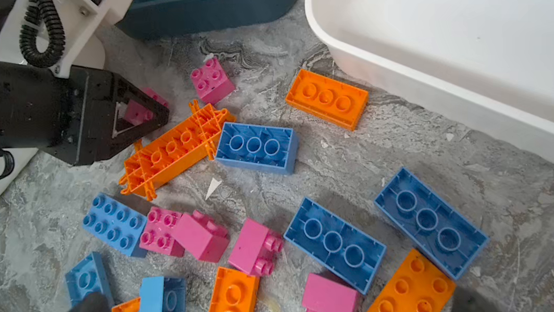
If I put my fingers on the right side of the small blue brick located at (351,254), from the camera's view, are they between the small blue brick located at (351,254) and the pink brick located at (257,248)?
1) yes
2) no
2)
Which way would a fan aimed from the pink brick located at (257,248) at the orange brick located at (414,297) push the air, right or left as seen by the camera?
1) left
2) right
2)
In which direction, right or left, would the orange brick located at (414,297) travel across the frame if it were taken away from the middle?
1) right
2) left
1)
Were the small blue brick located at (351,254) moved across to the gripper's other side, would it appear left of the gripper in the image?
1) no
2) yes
2)
